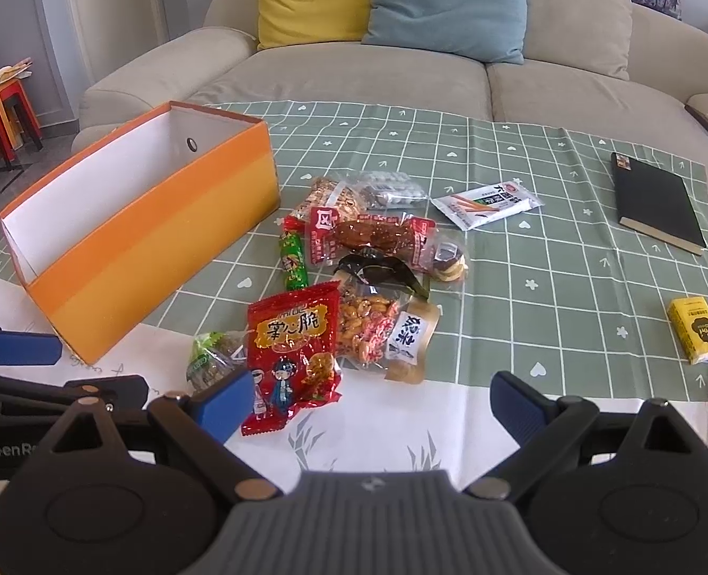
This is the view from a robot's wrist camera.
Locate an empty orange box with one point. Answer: [167, 231]
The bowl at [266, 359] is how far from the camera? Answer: No bowl in this image
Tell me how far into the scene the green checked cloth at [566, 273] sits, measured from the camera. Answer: 38.1 centimeters
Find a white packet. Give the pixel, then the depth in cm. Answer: [486, 205], 44.7 centimeters
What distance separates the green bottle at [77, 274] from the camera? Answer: No green bottle in view
